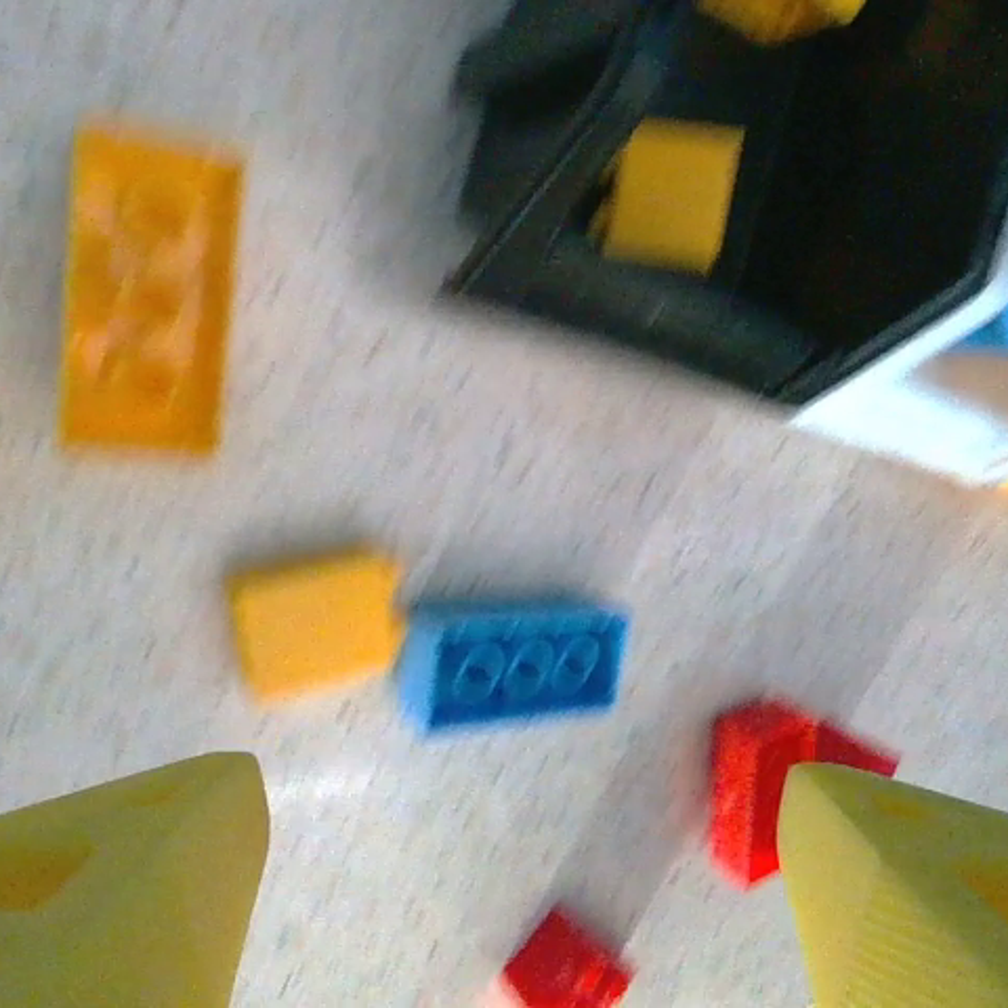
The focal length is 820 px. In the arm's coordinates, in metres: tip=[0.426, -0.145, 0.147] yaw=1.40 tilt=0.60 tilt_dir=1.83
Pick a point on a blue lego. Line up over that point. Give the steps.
Blue lego: pixel (511, 662)
Going straight down, the gripper lands at: (243, 533)
Error right in the image ≈ 0.065 m
Error up in the image ≈ -0.042 m
Image right, in the arm's axes = (cos(yaw), sin(yaw)) = (cos(1.40), sin(1.40)) = (0.170, 0.985)
Image up, in the arm's axes = (-sin(yaw), cos(yaw)) = (-0.985, 0.170)
Move = error right * image right + error up * image up = 0.065 * (0.170, 0.985) + (-0.042) * (-0.985, 0.170) = (0.052, 0.057) m
Target = tip + move = (0.426, -0.145) + (0.052, 0.057) = (0.478, -0.088) m
Length of the move = sqrt(0.052^2 + 0.057^2) = 0.077 m
Lined up already (within 0.02 m)? 0.077 >= 0.02, so no
